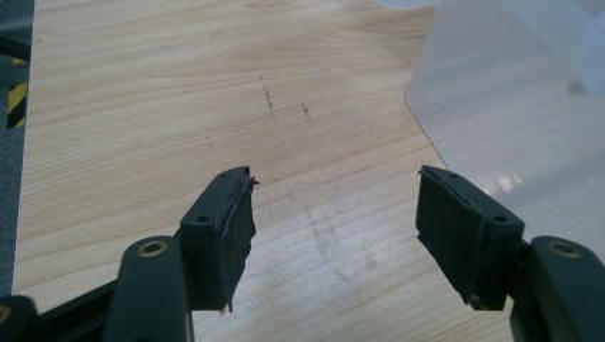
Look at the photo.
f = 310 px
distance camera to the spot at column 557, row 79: 108 mm
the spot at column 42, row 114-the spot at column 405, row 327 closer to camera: the spot at column 405, row 327
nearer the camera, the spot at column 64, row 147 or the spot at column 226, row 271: the spot at column 226, row 271
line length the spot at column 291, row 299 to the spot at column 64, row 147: 163 mm
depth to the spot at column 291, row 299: 146 mm
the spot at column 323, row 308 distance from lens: 145 mm
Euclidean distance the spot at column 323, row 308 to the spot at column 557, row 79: 131 mm
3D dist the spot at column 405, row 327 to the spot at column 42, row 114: 247 mm
